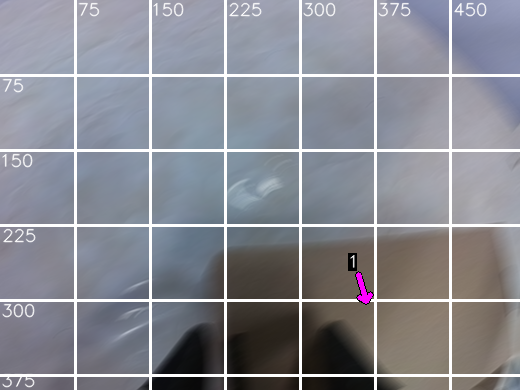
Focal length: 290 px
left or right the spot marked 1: right
